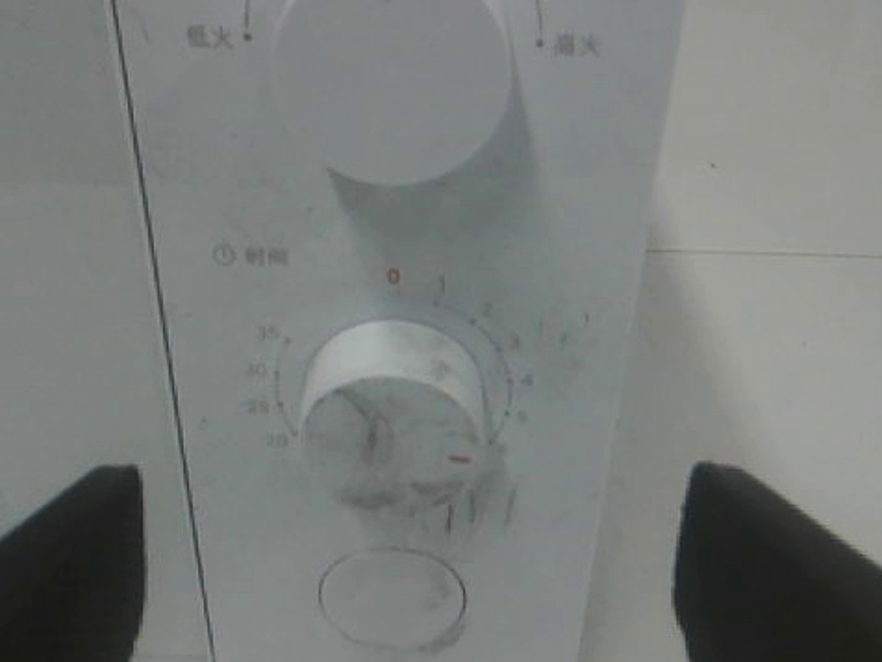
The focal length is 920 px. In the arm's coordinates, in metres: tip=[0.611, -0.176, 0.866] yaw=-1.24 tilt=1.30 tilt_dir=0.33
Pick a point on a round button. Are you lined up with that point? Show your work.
Round button: pixel (393, 598)
Going straight down, the gripper lands: below the picture
Error right in the picture ~ 0.000 m
Error up in the picture ~ 0.059 m
Picture right, in the arm's axes = (cos(yaw), sin(yaw)) = (cos(-1.24), sin(-1.24)) = (0.325, -0.946)
Picture up, in the arm's axes = (-sin(yaw), cos(yaw)) = (0.946, 0.325)
Move = error right * picture right + error up * picture up = 0.000 * (0.325, -0.946) + 0.059 * (0.946, 0.325) = (0.056, 0.019) m
Goal = tip + move = (0.611, -0.176) + (0.056, 0.019) = (0.667, -0.157) m
Distance to move = sqrt(0.056**2 + 0.019**2) = 0.059 m
Lined up (within 0.02 m)? 0.059 >= 0.02, so no
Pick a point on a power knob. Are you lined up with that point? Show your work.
Power knob: pixel (399, 67)
Going straight down, the gripper lands: below the picture
Error right in the picture ~ -0.003 m
Error up in the picture ~ 0.053 m
Picture right, in the arm's axes = (cos(yaw), sin(yaw)) = (cos(-1.24), sin(-1.24)) = (0.325, -0.946)
Picture up, in the arm's axes = (-sin(yaw), cos(yaw)) = (0.946, 0.325)
Move = error right * picture right + error up * picture up = -0.003 * (0.325, -0.946) + 0.053 * (0.946, 0.325) = (0.049, 0.020) m
Goal = tip + move = (0.611, -0.176) + (0.049, 0.020) = (0.660, -0.156) m
Distance to move = sqrt(0.049**2 + 0.020**2) = 0.053 m
Lined up (within 0.02 m)? 0.053 >= 0.02, so no
